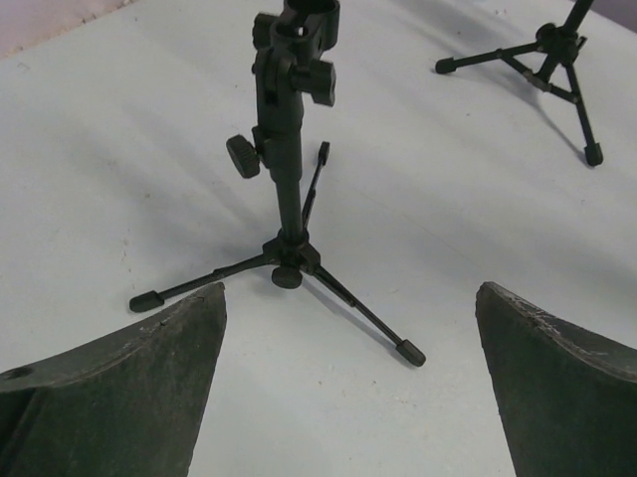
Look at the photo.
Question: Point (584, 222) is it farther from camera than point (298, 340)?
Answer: yes

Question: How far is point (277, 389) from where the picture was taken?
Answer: 30.1 cm

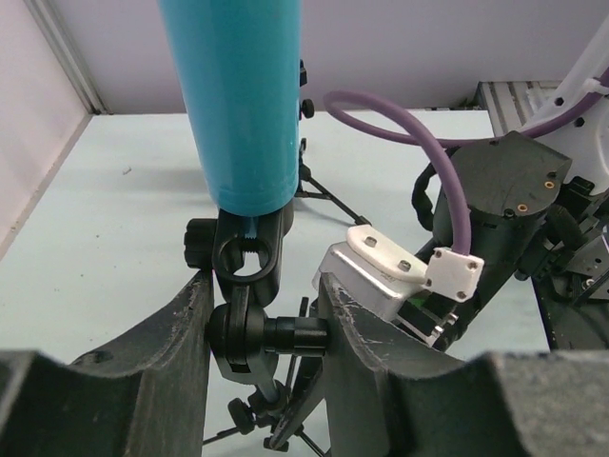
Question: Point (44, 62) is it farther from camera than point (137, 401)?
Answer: yes

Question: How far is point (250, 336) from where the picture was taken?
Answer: 11.7 cm

